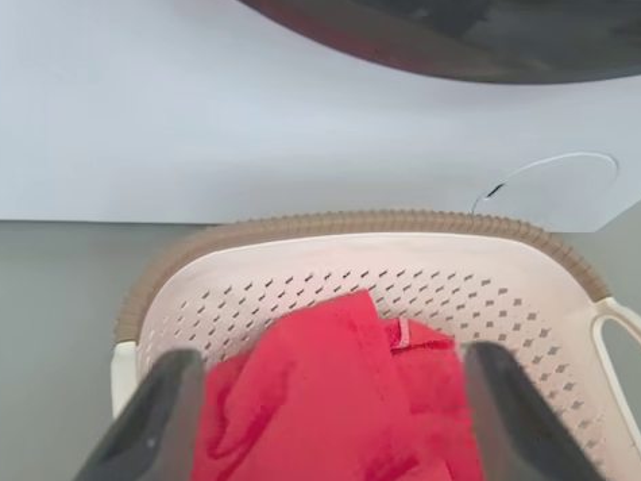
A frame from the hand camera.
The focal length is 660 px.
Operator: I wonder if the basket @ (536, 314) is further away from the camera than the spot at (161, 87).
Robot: Yes.
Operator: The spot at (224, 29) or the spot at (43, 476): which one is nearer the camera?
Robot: The spot at (224, 29).
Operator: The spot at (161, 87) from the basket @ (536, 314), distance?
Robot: Roughly 262 mm.
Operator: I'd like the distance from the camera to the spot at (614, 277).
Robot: Roughly 559 mm.
